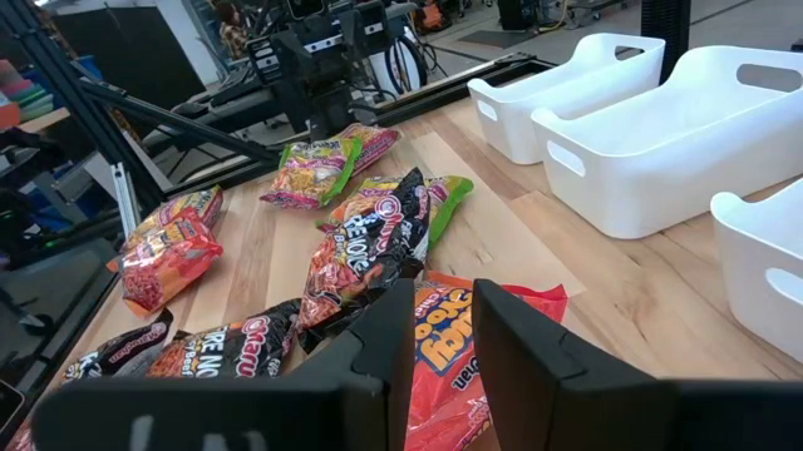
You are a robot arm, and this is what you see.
Prompt: how far do the fingers have to go forward to get to the green-yellow Maruchan packet located at (449, 187)
Report lengths in metres.
Response: 0.316 meters

Prompt: Is the green-yellow Maruchan packet located at (449, 187) on the left or right of the gripper as seen in the photo?
Response: right

Prompt: Need to align with the crinkly black Maruchan fire-noodle packet located at (239, 350): what's my horizontal and vertical correction, in metres?
Response: 0.141 meters left / 0.145 meters down

Prompt: The crinkly black Maruchan fire-noodle packet located at (239, 350): how far in front of the fingers, along the direction the hand points, in metres?
Response: 0.168 meters

